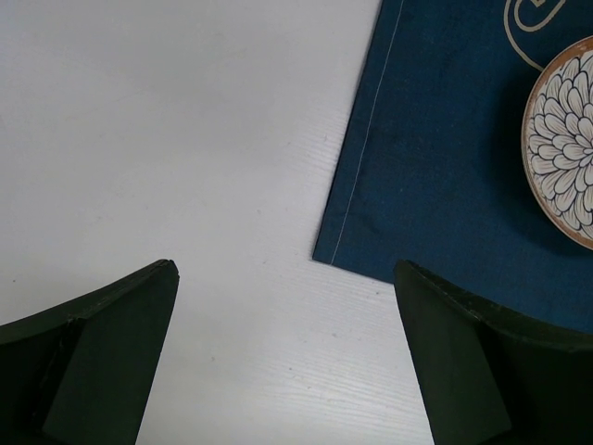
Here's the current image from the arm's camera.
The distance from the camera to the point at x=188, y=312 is 325 millimetres.
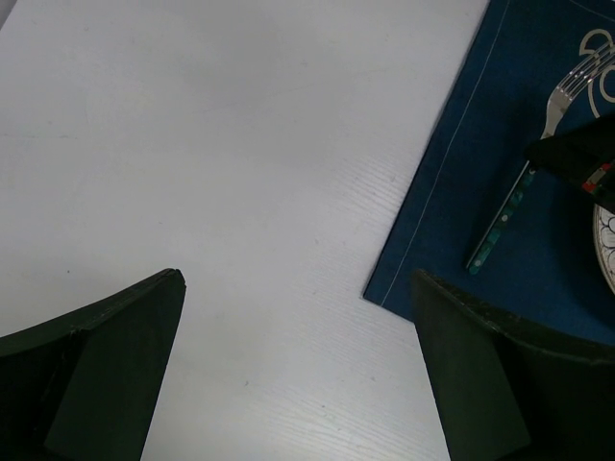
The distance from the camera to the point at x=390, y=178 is 346 millimetres.
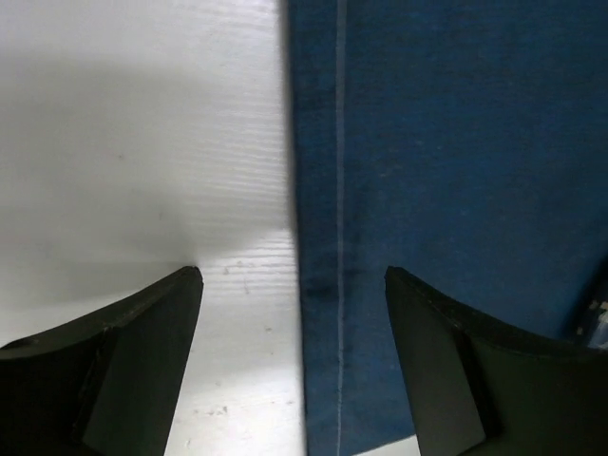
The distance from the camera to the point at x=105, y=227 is 131 millimetres.
